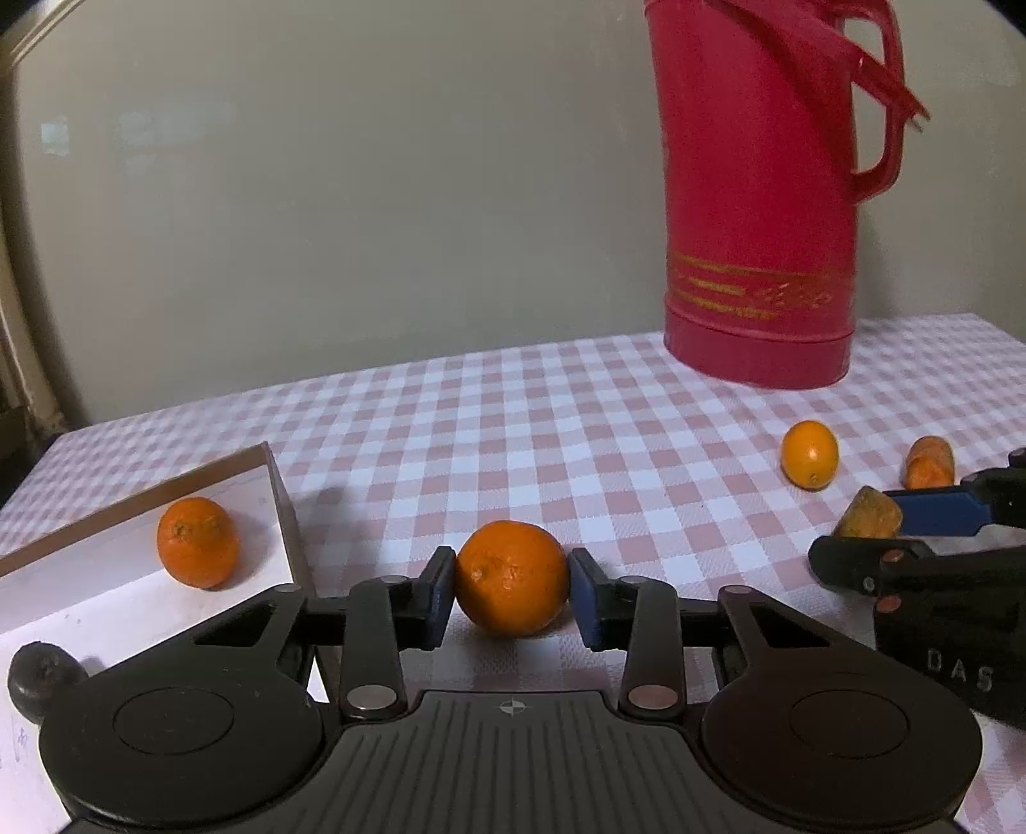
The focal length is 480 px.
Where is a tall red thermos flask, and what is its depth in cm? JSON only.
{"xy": [767, 189], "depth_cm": 22.5}
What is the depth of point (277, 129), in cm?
30.9
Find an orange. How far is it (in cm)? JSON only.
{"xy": [511, 568], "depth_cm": 13.6}
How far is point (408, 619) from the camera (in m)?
0.100
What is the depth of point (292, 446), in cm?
29.6
